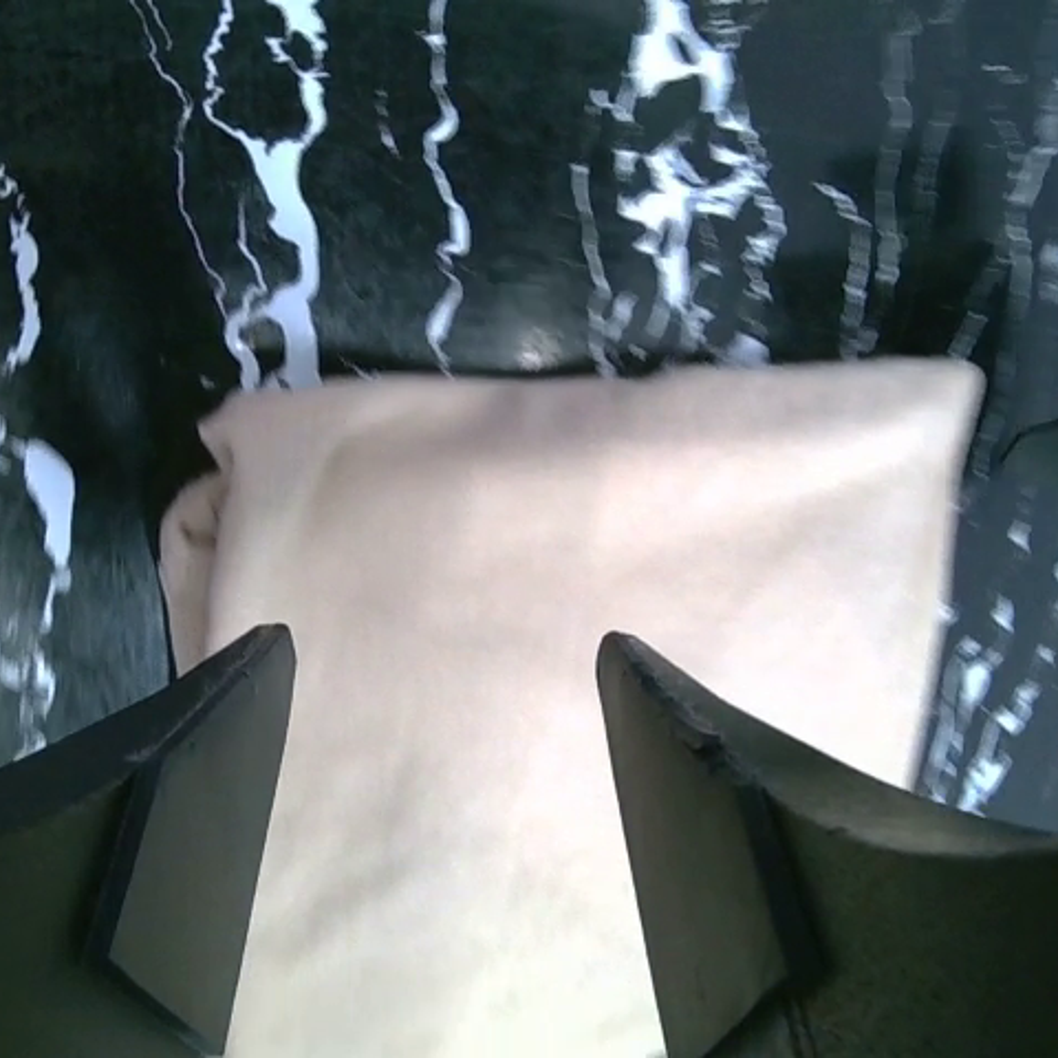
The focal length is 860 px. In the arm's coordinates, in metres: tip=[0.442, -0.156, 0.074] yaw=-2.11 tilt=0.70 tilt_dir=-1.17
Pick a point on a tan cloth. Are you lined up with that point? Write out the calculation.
Tan cloth: at (448, 538)
Where the gripper would land if it went straight down: (349, 562)
Error right in the picture ~ 0.023 m
Error up in the picture ~ 0.003 m
Picture right, in the arm's axes = (cos(yaw), sin(yaw)) = (cos(-2.11), sin(-2.11)) = (-0.513, -0.858)
Picture up, in the arm's axes = (-sin(yaw), cos(yaw)) = (0.858, -0.513)
Move = error right * picture right + error up * picture up = 0.023 * (-0.513, -0.858) + 0.003 * (0.858, -0.513) = (-0.009, -0.021) m
Goal = tip + move = (0.442, -0.156) + (-0.009, -0.021) = (0.433, -0.177) m
Distance to move = sqrt((-0.009)**2 + (-0.021)**2) = 0.023 m
Lined up (within 0.02 m)? 0.023 >= 0.02, so no
